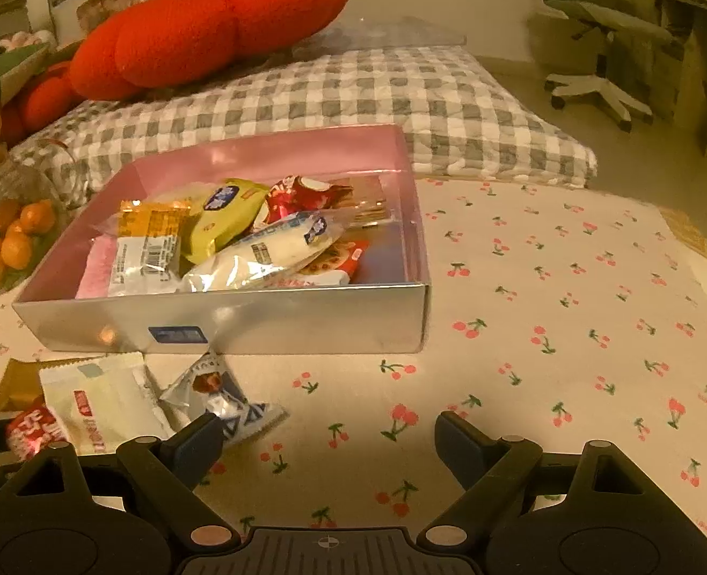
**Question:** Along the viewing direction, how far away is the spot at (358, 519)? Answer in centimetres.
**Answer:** ~14.0 centimetres

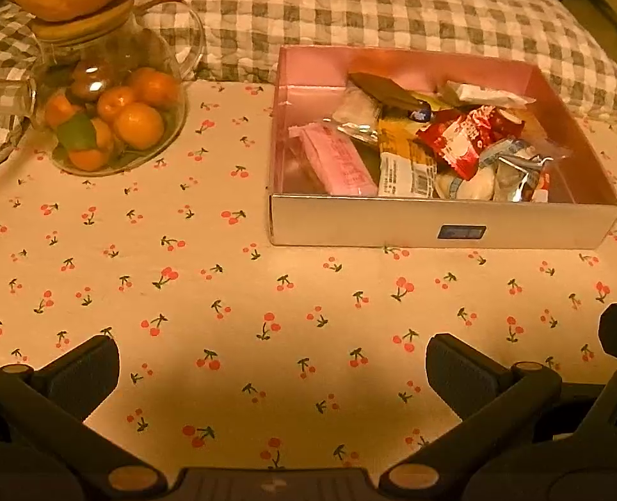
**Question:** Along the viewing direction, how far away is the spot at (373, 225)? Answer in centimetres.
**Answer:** ~30.3 centimetres

